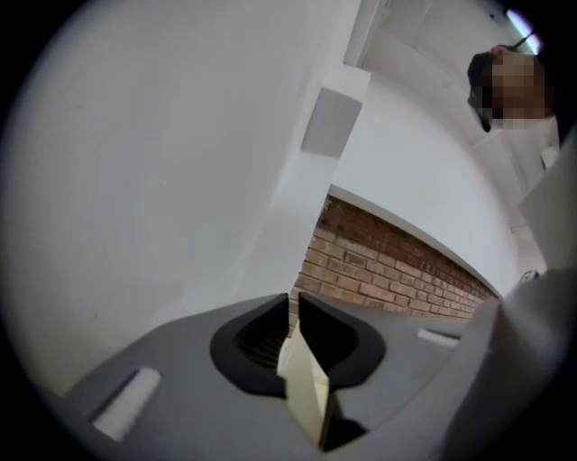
Comparing the spot at <399, 167> and the spot at <180, 146>, the more distant object is the spot at <399, 167>.
Along the camera's viewing axis, the spot at <325, 140> is 421 mm out.
The camera is separated from the spot at <395, 124> by 575 mm.
The depth of the spot at <341, 139> is 404 mm.
The spot at <241, 232> appears at a camera distance of 277 mm.
